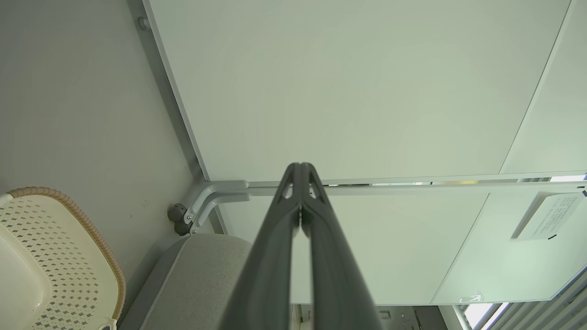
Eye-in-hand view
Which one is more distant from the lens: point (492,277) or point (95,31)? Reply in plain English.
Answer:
Given point (492,277) and point (95,31), the farther one from the lens is point (492,277).
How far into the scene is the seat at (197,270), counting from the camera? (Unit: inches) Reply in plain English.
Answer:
The seat at (197,270) appears at a camera distance of 23.5 inches.
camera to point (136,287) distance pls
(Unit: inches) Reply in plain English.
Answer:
From the viewpoint of this photo, point (136,287) is 24.3 inches away.
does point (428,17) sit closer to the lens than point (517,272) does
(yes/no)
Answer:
yes
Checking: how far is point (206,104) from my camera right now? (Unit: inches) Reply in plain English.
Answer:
The depth of point (206,104) is 29.3 inches.
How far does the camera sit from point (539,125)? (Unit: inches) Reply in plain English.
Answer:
From where the picture was taken, point (539,125) is about 28.1 inches away.
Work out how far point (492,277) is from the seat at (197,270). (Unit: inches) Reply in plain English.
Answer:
Taking depth into account, point (492,277) and the seat at (197,270) are 61.4 inches apart.
